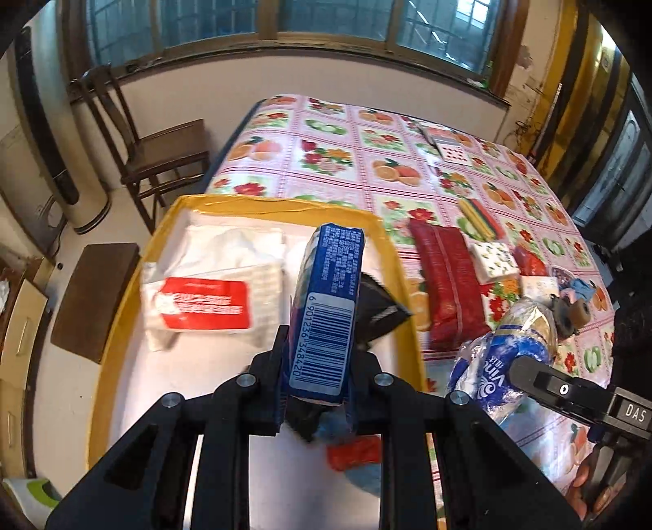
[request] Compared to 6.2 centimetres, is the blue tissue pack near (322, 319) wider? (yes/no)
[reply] no
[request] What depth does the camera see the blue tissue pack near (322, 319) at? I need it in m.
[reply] about 0.096 metres
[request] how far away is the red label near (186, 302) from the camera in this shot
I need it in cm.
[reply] about 16.9 centimetres
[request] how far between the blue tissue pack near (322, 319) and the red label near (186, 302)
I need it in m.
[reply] about 0.122 metres
